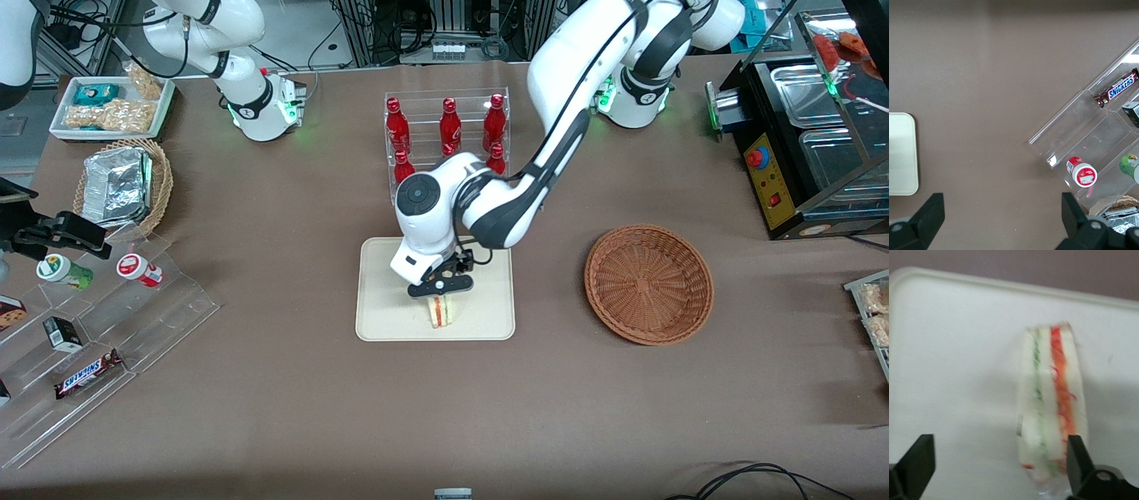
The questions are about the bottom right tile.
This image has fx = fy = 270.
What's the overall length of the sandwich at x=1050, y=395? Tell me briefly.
13.9 cm or so.

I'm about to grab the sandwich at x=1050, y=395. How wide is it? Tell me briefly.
6.0 cm

